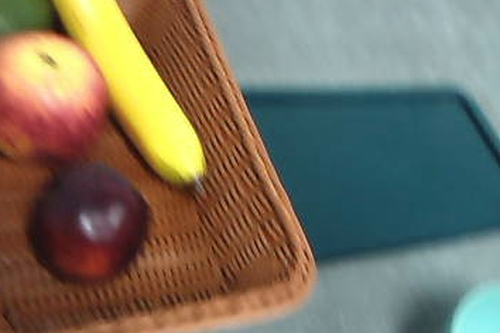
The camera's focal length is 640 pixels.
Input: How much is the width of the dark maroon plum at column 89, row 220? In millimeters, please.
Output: About 56 millimeters, judging by the image.
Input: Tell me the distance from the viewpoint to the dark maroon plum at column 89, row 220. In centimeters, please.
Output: Around 32.7 centimeters.
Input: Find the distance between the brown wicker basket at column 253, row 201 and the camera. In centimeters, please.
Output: I'd say 39.6 centimeters.
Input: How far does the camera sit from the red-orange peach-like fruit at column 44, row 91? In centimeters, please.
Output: I'd estimate 34.9 centimeters.
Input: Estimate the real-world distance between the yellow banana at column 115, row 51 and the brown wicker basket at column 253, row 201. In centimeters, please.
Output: roughly 13.0 centimeters
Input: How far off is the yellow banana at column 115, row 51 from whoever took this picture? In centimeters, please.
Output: It's 40.7 centimeters away.
